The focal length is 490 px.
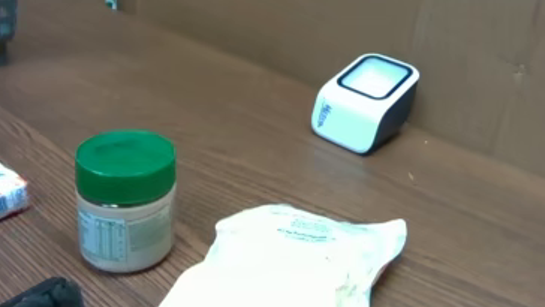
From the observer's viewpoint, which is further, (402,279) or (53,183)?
(53,183)

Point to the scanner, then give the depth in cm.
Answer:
(366, 104), 55.4 cm

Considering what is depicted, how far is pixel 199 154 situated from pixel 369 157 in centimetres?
19.3

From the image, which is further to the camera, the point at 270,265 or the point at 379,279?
the point at 379,279

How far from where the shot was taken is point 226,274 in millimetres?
338

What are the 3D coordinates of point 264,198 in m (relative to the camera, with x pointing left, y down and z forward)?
(0.006, 0.042, 0.468)

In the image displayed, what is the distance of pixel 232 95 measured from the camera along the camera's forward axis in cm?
69.2

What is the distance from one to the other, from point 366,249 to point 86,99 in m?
0.415

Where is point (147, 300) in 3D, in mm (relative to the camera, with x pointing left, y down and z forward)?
(83, 99, 348)

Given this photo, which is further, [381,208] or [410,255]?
[381,208]

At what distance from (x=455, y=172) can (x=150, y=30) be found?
629 mm

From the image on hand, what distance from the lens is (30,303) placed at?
8.4 cm

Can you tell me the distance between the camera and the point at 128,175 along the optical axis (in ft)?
1.074

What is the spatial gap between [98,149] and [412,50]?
0.443m

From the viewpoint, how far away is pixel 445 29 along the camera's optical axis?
1.962ft

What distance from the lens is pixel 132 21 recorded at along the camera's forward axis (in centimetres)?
96.1

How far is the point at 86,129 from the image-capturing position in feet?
1.820

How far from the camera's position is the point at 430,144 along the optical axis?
61.5 centimetres
